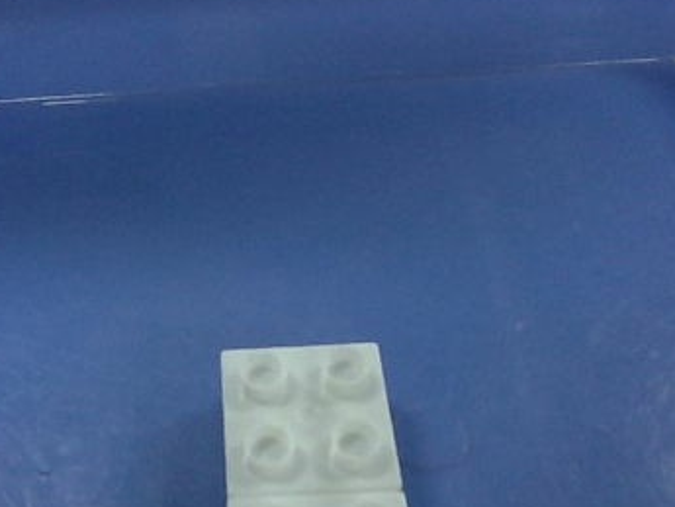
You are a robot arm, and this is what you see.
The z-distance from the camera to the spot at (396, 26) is 25.8 cm.
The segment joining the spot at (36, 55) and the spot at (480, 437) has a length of 15.4 cm.
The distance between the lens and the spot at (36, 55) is 24.4 cm.
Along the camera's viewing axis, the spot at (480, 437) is 19.4 cm out.
